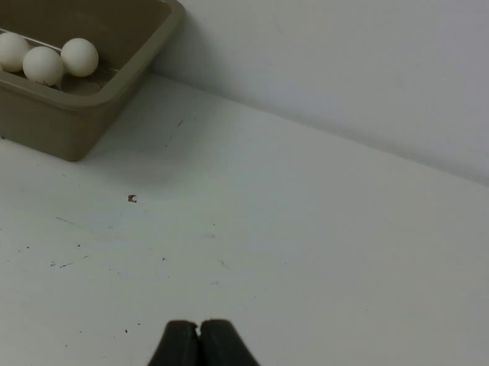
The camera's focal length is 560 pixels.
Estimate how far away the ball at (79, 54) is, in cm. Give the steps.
Physical span: about 4.1 cm
Endpoints: (74, 38), (86, 76)
Apparent span = sqrt((86 - 74)^2 + (76 - 38)^2) = 40 px
Distance = focal length * physical span / apparent span = 560 * 4.1 / 40 = 57.4 cm
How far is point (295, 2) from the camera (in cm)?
56.1
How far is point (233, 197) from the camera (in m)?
0.53
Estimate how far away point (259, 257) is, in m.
0.48
